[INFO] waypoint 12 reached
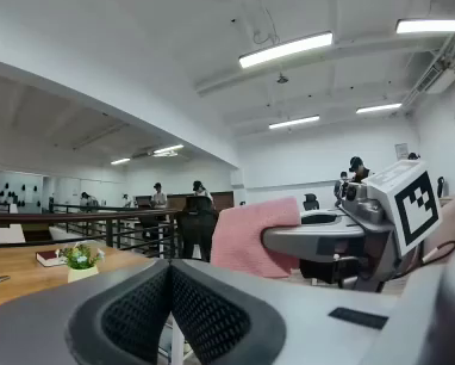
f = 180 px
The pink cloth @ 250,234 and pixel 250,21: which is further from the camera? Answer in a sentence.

The farther one is pixel 250,21.

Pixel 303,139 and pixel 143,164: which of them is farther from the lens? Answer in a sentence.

That's pixel 143,164.

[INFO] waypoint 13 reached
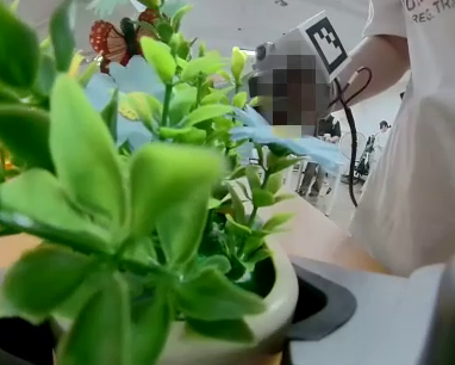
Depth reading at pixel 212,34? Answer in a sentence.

That's 3.53 m.

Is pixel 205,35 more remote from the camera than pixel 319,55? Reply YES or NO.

YES

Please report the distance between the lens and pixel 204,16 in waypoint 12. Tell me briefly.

Looks like 1.99 m.

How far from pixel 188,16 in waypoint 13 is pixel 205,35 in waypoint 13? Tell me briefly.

Best guess: 0.77 m.

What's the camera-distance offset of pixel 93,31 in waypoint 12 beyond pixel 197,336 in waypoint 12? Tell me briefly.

1.15 m farther.

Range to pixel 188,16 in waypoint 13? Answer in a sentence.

It's about 2.83 m away.

